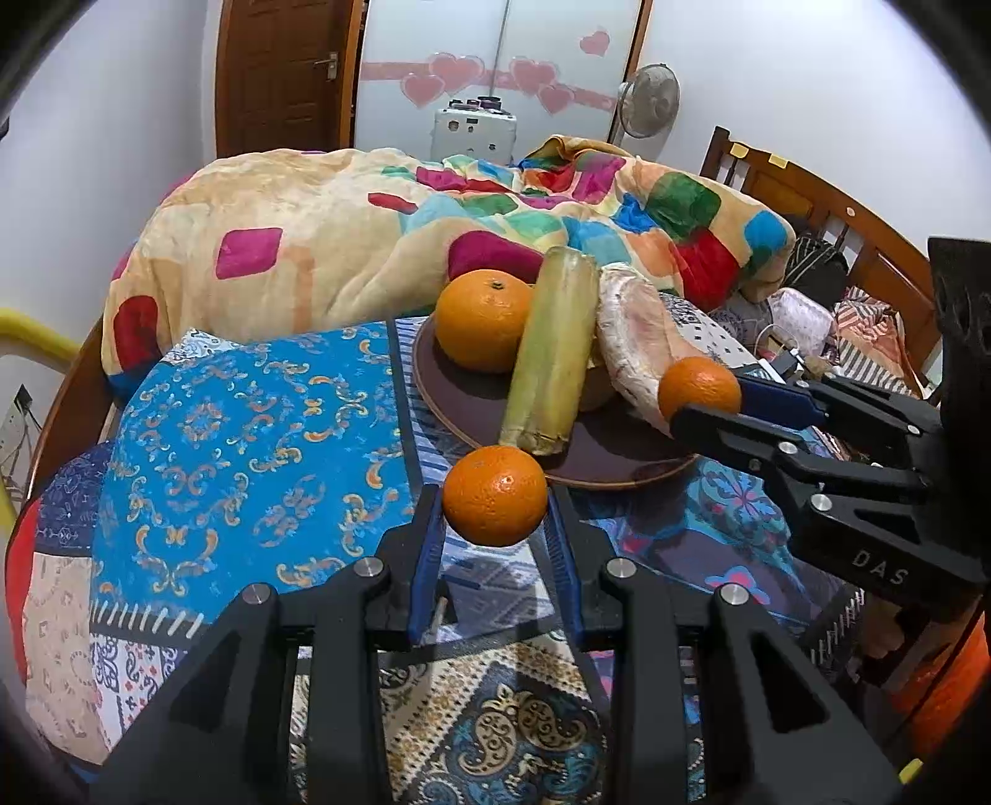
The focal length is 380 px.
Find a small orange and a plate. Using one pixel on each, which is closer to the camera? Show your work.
Small orange: at (493, 496), depth ~ 10.4 cm
Plate: at (614, 451), depth ~ 19.7 cm
Comparison: 10.4 < 19.7
Answer: small orange
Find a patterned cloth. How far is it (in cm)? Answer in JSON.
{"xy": [273, 244], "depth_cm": 39.3}
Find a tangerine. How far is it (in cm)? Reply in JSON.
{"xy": [700, 381], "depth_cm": 13.4}
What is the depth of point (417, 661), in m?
0.118
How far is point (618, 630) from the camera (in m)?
0.063
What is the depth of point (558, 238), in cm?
52.0
